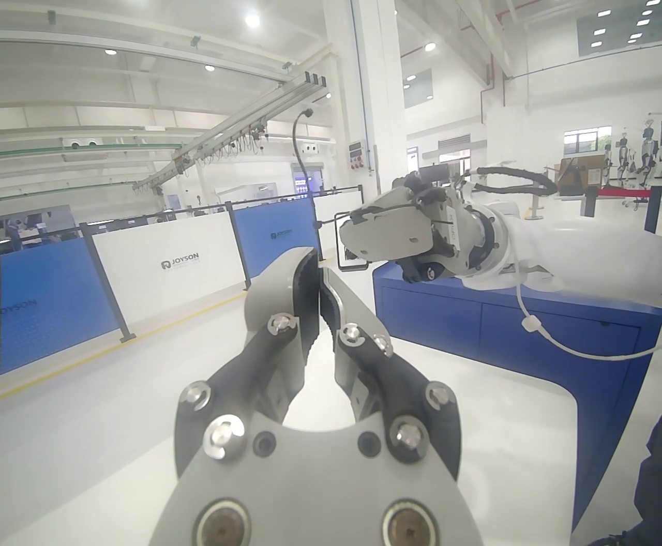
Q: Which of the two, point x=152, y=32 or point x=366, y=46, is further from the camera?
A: Point x=366, y=46
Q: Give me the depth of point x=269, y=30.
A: Roughly 3.97 m
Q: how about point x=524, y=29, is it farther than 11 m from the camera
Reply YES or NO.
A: NO
